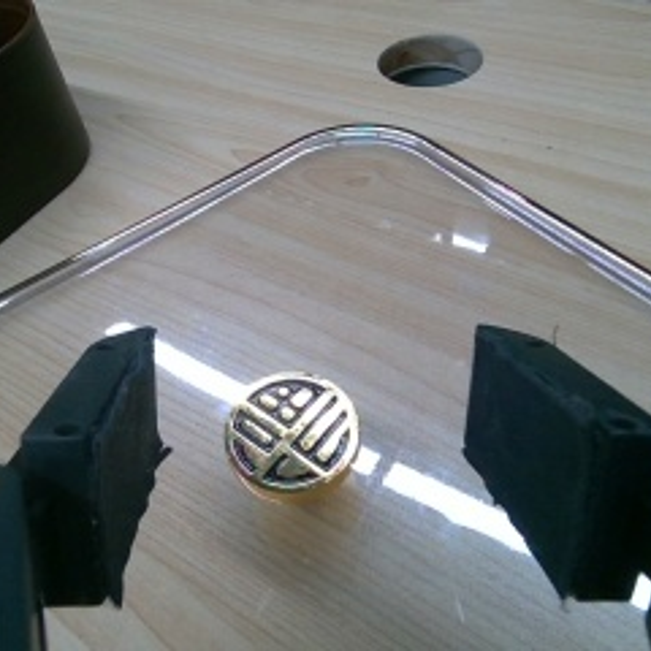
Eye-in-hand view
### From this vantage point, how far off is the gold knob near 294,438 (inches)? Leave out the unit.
5.5

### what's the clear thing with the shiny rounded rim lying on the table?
a transparent lid or tray

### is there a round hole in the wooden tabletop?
yes, there's a round hole in the table toward the back.

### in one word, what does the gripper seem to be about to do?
grasping

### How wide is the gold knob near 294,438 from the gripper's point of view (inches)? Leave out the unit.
1.3

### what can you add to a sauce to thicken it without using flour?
a cornstarch slurry

